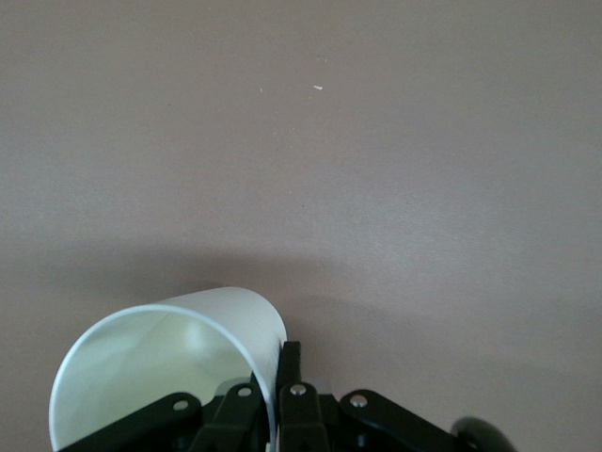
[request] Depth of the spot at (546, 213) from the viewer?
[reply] 9.4 in
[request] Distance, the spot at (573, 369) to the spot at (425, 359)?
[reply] 3.7 in
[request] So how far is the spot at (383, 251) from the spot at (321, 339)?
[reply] 2.8 in
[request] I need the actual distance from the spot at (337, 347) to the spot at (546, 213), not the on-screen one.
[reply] 6.5 in
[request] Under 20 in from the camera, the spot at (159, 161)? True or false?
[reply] true
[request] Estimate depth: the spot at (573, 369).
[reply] 9.1 in
